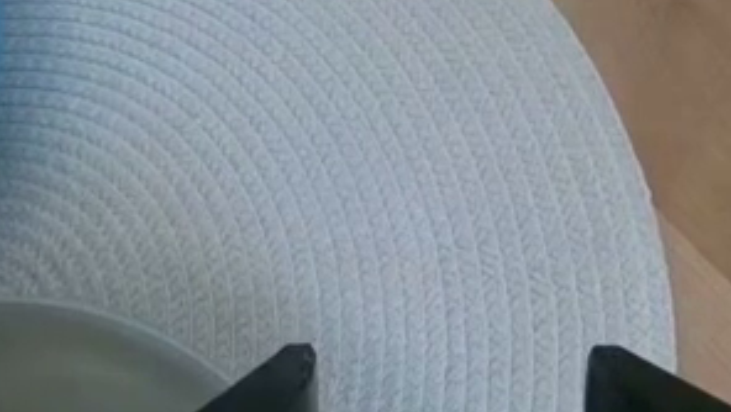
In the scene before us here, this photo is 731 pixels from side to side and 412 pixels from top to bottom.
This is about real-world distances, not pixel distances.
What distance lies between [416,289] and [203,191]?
0.214 feet

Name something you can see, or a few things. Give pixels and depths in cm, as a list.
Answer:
- grey plate (50,361): 20.1 cm
- round white woven mat (344,99): 22.4 cm

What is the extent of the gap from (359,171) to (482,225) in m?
0.036

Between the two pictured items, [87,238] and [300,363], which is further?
[87,238]

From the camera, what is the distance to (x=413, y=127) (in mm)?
218

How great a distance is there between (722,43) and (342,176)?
10.9 cm

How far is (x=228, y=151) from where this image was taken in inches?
8.82

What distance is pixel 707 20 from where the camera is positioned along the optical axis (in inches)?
8.52

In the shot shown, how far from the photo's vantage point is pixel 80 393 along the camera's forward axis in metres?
0.200

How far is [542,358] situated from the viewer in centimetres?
19.0

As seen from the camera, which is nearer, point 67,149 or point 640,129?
point 640,129

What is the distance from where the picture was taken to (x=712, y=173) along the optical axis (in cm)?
20.1

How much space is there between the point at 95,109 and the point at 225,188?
4.9cm

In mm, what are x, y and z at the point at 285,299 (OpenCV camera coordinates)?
(-20, 24, 206)

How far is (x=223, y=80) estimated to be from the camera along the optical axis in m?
0.232

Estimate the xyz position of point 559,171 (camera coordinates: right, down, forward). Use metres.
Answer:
(0.050, -0.009, 0.206)

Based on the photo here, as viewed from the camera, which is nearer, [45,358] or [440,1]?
[45,358]

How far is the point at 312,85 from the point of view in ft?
0.745
